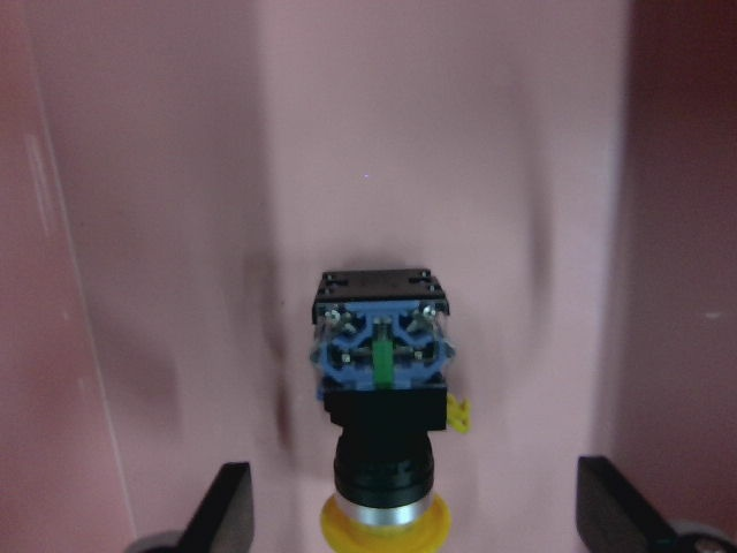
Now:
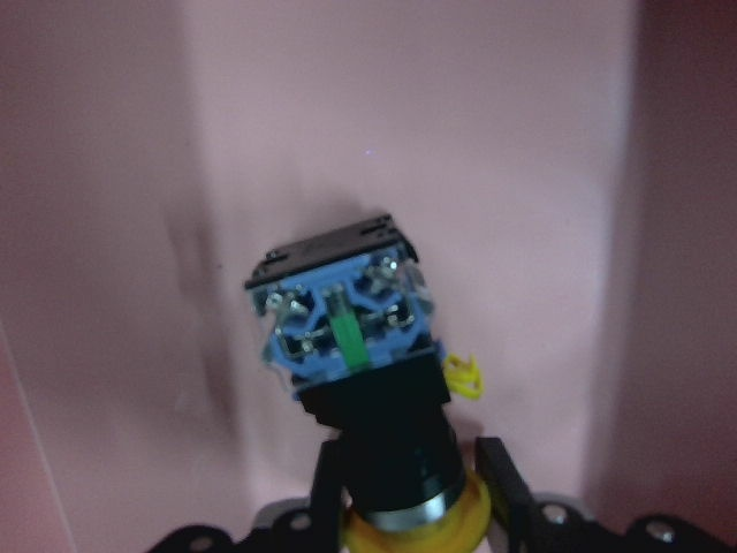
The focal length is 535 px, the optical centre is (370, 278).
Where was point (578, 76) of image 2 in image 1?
[579, 151]
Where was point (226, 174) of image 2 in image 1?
[294, 222]
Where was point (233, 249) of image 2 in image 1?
[295, 282]
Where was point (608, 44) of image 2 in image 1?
[603, 127]
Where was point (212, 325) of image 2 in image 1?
[273, 345]
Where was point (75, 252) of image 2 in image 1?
[166, 282]
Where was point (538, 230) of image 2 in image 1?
[545, 273]
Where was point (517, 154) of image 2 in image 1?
[529, 212]
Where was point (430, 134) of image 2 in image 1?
[459, 194]
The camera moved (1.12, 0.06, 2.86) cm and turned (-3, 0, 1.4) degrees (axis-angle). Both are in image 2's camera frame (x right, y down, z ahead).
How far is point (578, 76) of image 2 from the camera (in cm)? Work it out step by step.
Match in image 1: (579, 151)
Lens distortion: small
Corrected for the turn = (579, 151) rotated by (3, 0, -1.4) degrees = (578, 116)
Shift in y = 116 - 76 = 40 px
Pixels from centre = 116 - 278 = -162 px
Depth = (focal length * move down - pixels from centre * move ahead) / shift = (535 * 0.06 - (-162) * 2.86) / 40 = (32.1 - (-463.32)) / 40 = 495.42 / 40 = 12.4 cm
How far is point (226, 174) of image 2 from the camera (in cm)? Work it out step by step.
Match in image 1: (294, 222)
Lens distortion: small
Corrected for the turn = (294, 222) rotated by (3, 0, -1.4) degrees = (292, 195)
Shift in x = 292 - 226 = 66 px
Pixels from centre = 292 - 370 = -78 px
Depth = (focal length * move right - pixels from centre * move ahead) / shift = (535 * 1.12 - (-78) * 2.86) / 66 = (599.2 - (-223.08)) / 66 = 822.28 / 66 = 12.5 cm
